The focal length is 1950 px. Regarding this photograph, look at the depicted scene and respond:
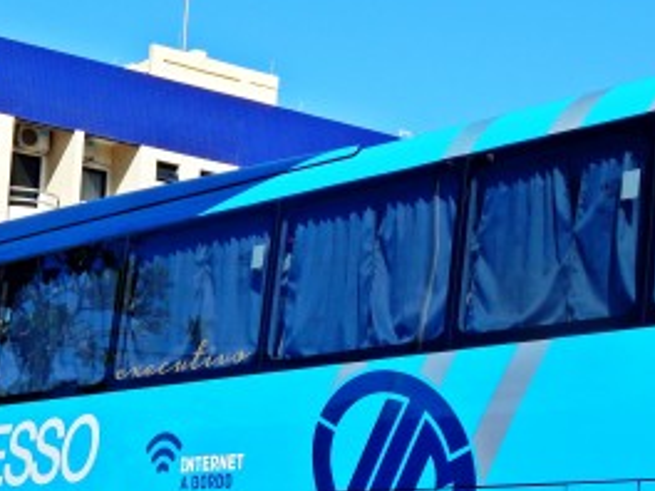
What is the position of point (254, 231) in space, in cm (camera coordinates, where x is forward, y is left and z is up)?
(1335, 50, 9)

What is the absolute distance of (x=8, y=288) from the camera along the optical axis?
1583cm

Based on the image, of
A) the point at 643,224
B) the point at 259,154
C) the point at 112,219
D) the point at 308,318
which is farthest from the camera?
the point at 259,154

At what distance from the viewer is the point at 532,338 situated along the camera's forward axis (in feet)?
35.8

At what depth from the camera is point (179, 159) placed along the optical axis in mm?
53726

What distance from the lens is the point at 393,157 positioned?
12317mm

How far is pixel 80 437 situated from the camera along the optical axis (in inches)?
571

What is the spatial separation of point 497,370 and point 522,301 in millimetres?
420

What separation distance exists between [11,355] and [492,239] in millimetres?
5530

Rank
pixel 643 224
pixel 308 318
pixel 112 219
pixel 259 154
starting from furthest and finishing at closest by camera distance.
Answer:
pixel 259 154, pixel 112 219, pixel 308 318, pixel 643 224

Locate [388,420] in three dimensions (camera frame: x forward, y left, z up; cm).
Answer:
(1174, -37, -106)

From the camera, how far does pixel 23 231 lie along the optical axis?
16.0 metres

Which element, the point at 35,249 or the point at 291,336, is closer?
the point at 291,336

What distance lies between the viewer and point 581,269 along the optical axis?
10698mm

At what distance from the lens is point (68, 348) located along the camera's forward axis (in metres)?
14.9

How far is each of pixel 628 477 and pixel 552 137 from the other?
2.16 m

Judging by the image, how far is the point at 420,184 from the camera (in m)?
12.1

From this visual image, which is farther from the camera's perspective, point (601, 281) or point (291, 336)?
point (291, 336)

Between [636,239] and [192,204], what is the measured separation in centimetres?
447

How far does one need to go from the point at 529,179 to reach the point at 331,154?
204cm

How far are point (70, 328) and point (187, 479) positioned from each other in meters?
2.10

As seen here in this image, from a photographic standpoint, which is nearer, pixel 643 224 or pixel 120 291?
pixel 643 224

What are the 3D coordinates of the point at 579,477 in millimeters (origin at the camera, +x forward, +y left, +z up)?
(10414, -1356, -1249)
